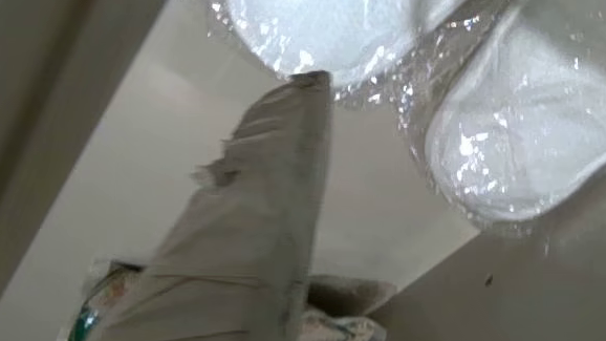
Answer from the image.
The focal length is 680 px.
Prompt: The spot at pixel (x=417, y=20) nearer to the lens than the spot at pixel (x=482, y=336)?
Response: Yes.

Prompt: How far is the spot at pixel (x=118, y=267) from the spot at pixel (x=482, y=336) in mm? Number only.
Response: 256

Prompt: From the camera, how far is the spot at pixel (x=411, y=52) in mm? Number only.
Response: 309

